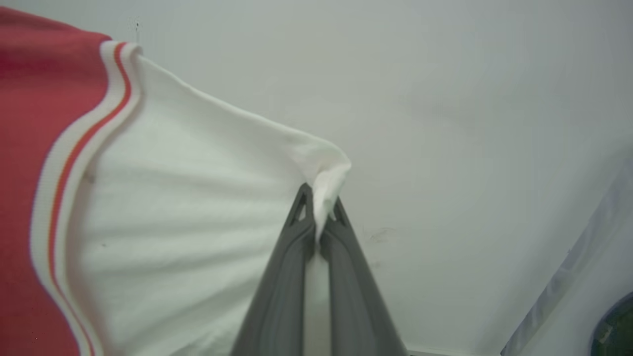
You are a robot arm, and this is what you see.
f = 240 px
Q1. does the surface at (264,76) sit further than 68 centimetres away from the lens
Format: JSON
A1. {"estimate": false}

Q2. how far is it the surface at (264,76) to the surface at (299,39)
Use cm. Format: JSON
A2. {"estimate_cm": 10.8}

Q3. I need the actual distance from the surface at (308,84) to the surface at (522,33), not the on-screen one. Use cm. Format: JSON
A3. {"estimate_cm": 45.4}

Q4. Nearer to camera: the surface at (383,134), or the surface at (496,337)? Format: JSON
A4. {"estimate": "surface at (383,134)"}

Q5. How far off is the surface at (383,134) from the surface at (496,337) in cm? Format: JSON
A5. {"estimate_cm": 79.4}

